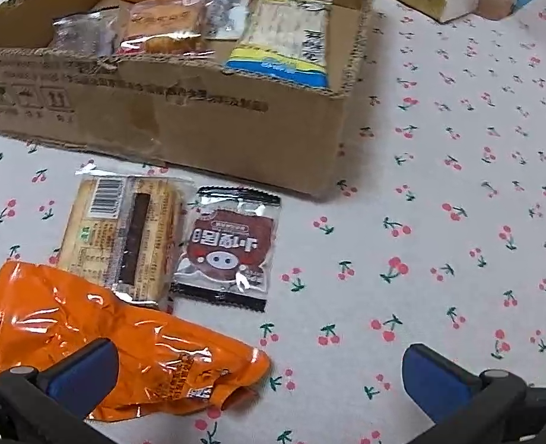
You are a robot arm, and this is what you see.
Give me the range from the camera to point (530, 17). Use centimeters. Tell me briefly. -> The depth at point (530, 17) is 39.8 centimeters.
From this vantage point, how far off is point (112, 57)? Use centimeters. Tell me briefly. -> The distance from the camera to point (112, 57) is 20.2 centimeters.
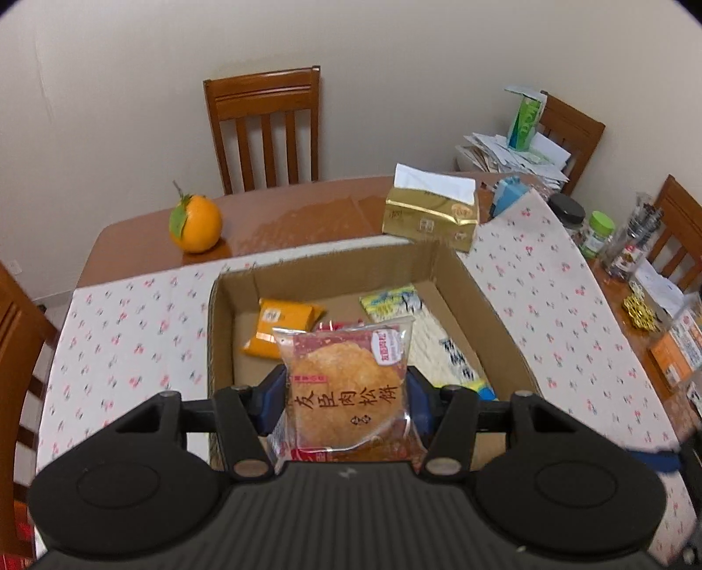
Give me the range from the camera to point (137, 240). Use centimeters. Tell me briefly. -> The depth at point (137, 240) is 45.4 centimeters.
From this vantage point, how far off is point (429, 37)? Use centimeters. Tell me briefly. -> The distance from the camera to point (429, 37) is 88.4 centimeters.
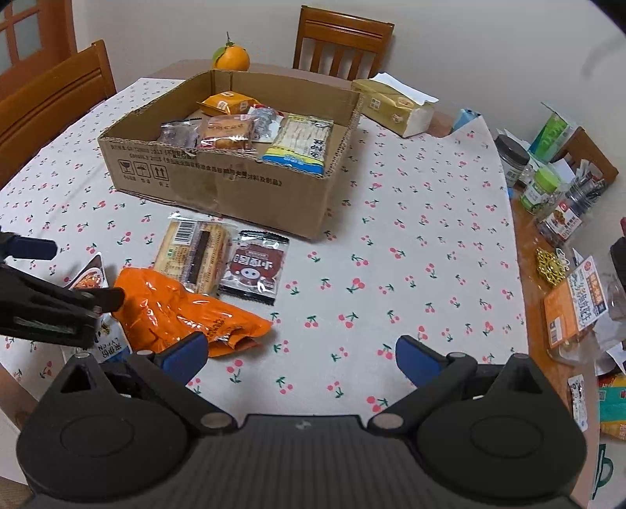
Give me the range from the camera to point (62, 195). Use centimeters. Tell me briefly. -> The depth at point (62, 195) is 27.5 centimeters.
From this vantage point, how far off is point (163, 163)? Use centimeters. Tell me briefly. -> The distance from the camera to point (163, 163) is 23.9 centimeters.
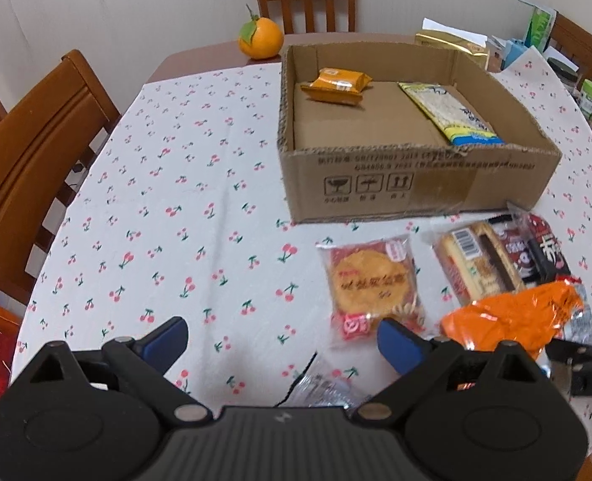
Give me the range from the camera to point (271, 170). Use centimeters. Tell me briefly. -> The depth at point (271, 170) is 30.5 centimeters.
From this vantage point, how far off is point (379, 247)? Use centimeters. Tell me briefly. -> The distance from the camera to point (379, 247) is 22.2 centimeters.
